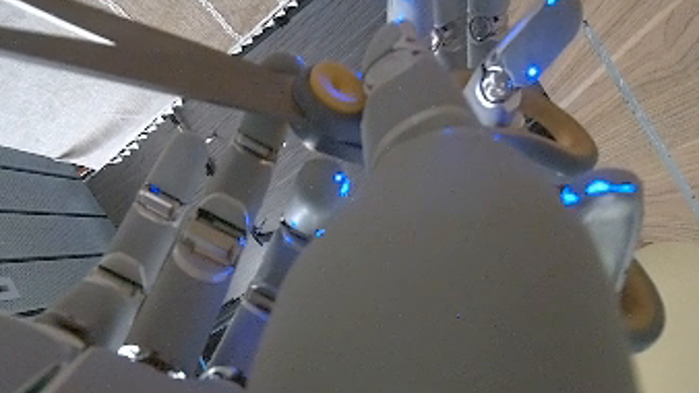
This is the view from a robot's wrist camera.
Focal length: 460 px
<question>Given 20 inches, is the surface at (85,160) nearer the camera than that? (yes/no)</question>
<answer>no</answer>
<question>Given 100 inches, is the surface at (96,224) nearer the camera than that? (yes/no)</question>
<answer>yes</answer>
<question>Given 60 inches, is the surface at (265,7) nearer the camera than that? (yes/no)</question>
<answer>yes</answer>
